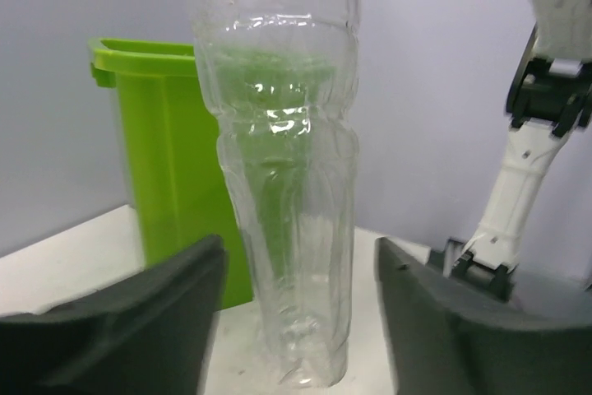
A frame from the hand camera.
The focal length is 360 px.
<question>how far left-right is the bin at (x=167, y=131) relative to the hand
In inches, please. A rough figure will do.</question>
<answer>left 6</answer>
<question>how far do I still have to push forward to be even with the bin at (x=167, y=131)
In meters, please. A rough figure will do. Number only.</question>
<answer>0.23</answer>
